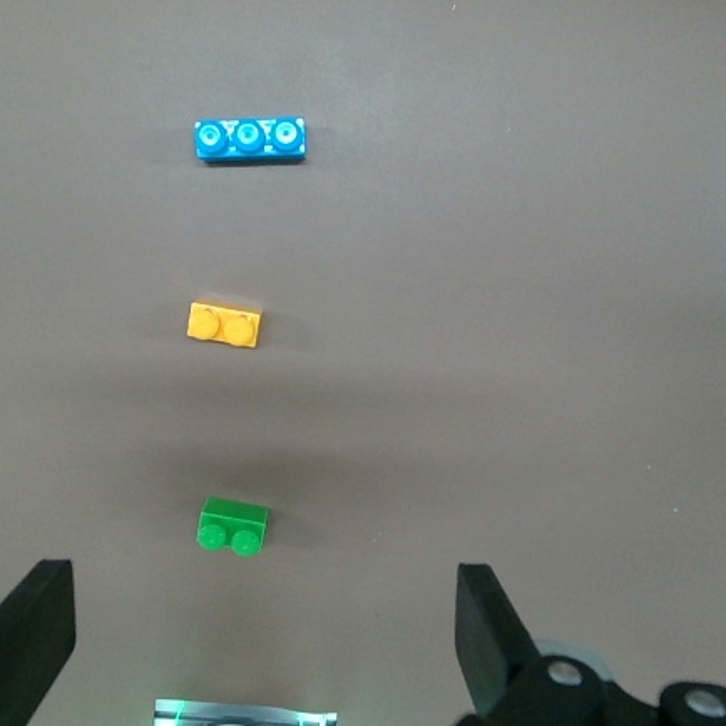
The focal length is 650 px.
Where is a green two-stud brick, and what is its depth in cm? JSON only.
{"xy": [233, 527], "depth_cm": 61.3}
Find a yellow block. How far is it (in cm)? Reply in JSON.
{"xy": [224, 327], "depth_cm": 57.6}
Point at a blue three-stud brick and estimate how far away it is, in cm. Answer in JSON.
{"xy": [250, 139], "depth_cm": 54.7}
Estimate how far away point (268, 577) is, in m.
0.666
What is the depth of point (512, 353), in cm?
62.6
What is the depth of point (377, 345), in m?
0.624
